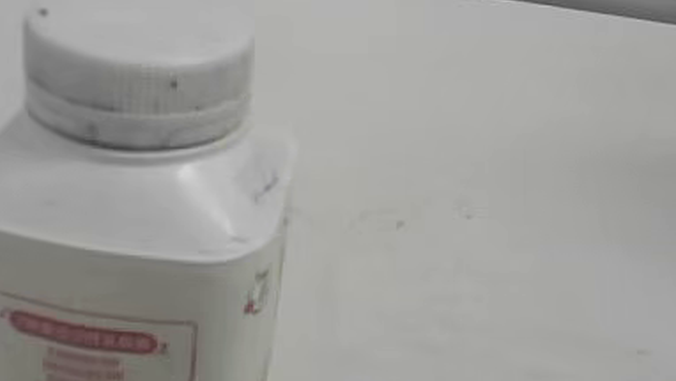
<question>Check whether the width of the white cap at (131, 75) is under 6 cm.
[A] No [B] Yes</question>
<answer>B</answer>
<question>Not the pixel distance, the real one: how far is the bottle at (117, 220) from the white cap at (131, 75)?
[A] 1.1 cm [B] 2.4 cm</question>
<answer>B</answer>
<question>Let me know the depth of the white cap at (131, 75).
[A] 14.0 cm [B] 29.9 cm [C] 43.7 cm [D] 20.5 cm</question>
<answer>A</answer>
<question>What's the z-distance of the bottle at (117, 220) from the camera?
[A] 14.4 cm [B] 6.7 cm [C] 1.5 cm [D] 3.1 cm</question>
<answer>A</answer>
